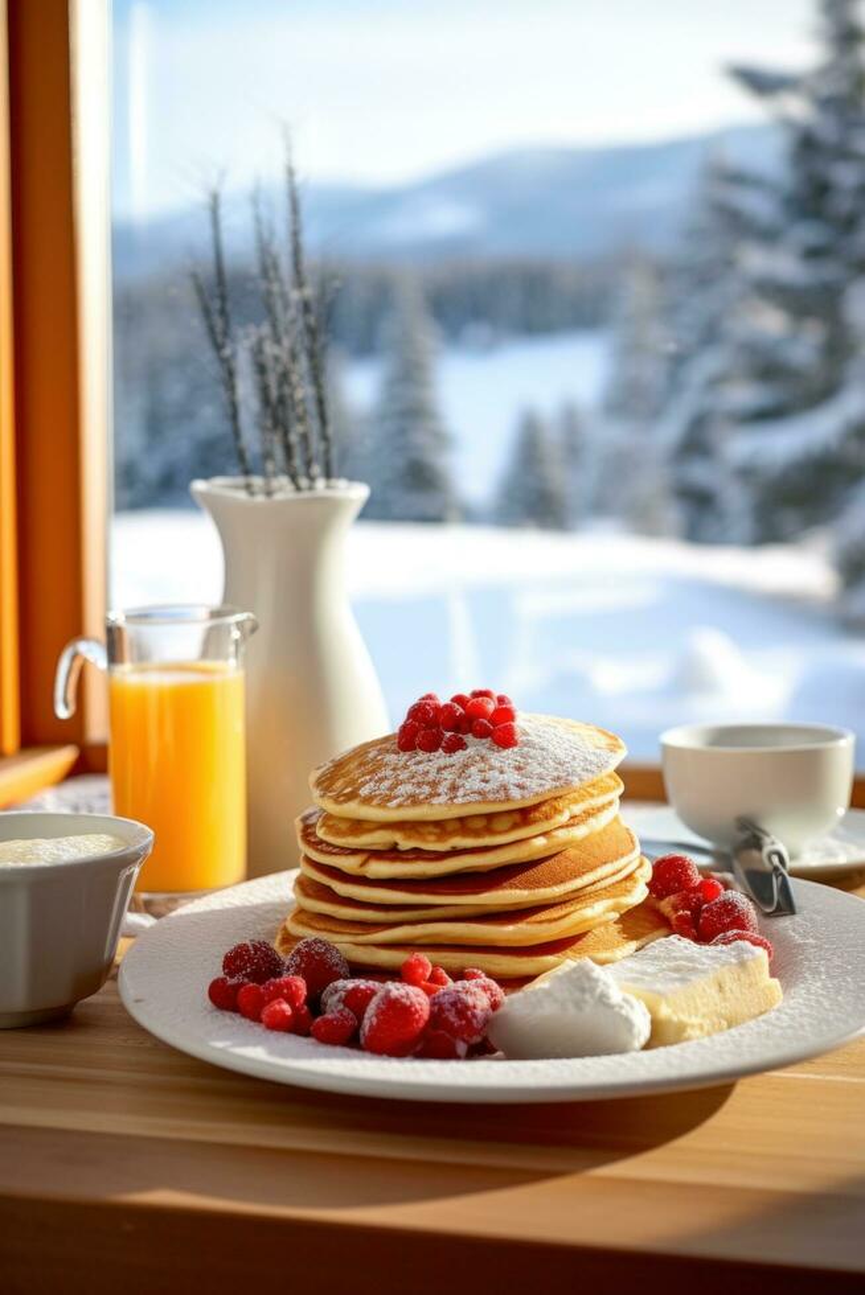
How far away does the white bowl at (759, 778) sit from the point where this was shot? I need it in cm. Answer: About 103.5 centimetres
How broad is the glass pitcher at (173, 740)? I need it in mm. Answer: About 83 millimetres
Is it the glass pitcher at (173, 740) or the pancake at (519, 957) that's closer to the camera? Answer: The pancake
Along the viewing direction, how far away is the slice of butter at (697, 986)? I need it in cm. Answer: About 82.6 centimetres
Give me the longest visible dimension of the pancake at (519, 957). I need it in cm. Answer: About 14.4 centimetres
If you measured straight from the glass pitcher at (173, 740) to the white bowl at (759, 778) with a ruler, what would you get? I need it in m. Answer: About 0.259 metres
